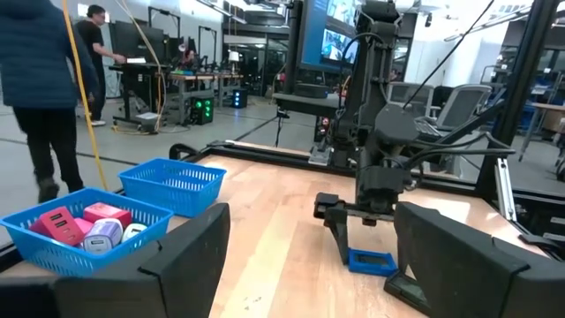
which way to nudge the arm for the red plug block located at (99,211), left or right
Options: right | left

left

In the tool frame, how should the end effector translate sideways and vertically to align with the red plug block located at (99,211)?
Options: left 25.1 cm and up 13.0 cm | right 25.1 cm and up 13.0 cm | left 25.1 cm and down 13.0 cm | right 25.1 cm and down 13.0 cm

left 25.1 cm and down 13.0 cm

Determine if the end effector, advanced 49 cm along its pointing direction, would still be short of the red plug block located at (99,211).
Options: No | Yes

No

